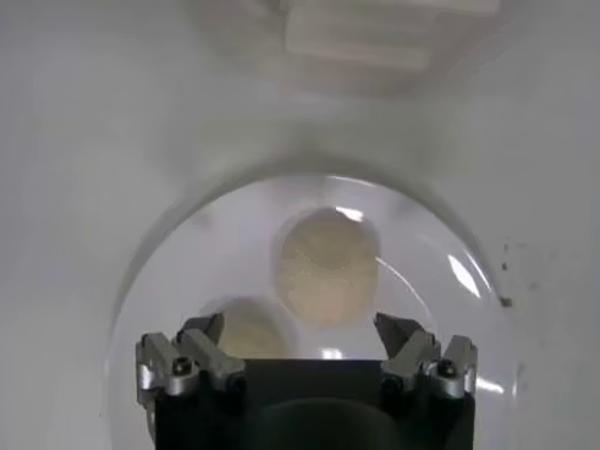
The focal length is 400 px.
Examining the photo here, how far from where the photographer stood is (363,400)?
142mm

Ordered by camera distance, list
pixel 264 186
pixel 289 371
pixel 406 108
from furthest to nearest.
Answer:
pixel 406 108, pixel 264 186, pixel 289 371

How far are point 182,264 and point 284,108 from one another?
0.157m

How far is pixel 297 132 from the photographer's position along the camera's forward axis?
344mm

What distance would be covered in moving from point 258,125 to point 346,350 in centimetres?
20.1

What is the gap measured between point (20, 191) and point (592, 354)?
501mm

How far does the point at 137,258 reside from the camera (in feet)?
1.048

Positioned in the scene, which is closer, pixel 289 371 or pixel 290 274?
pixel 289 371

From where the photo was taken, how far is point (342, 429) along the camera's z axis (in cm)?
12.3

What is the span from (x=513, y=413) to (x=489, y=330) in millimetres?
69

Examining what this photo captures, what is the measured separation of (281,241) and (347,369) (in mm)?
173

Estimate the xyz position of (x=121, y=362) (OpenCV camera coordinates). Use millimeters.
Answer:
(-135, 104, 294)

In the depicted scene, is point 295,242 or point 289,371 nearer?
point 289,371

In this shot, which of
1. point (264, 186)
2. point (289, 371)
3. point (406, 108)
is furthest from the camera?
point (406, 108)

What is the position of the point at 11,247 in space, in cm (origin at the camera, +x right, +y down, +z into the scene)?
(-23.2, 1.8, 30.9)

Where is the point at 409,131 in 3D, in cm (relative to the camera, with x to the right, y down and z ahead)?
(9.6, -8.2, 35.5)

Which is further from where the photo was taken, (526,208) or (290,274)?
(526,208)

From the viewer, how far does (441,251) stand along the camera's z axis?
0.332 meters

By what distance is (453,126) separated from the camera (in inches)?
14.16

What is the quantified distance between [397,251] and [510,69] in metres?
0.201

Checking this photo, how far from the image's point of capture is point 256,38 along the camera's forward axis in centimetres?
34.8

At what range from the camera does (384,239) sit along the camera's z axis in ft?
1.092

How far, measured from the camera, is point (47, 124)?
32.1 centimetres
